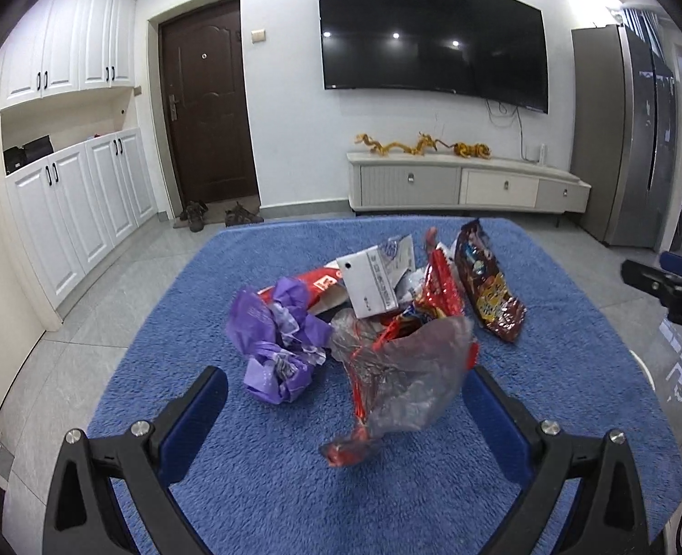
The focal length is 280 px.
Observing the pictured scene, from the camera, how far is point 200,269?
42.3cm

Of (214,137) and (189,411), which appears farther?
(214,137)

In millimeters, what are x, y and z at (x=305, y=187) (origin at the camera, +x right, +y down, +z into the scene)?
(-234, -596, 1778)

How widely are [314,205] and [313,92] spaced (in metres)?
0.75

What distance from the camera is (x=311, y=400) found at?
8.84 inches

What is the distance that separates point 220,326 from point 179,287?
0.457 ft

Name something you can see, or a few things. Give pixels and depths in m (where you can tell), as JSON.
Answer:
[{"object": "crumpled purple wrapper", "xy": [276, 338], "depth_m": 0.223}, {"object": "fridge", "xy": [632, 137]}, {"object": "dark red snack bag", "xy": [486, 284], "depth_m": 0.269}, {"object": "blue rug", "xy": [303, 480], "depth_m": 0.163}, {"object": "white carton", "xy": [368, 284], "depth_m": 0.244}, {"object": "low TV cabinet", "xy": [464, 188], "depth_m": 1.474}]

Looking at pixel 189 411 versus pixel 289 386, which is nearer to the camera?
pixel 189 411

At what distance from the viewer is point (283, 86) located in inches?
54.75

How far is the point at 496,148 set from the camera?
1578 millimetres

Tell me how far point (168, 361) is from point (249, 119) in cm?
169.9

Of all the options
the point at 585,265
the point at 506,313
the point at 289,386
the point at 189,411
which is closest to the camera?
the point at 189,411

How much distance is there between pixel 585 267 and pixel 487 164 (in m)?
0.85

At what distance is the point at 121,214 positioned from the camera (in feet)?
5.43

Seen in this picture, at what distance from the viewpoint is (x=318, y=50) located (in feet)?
4.13

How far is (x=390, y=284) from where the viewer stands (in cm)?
24.3

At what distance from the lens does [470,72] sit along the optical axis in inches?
49.37

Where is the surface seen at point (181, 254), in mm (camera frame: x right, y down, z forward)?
(-1026, -155, 1593)
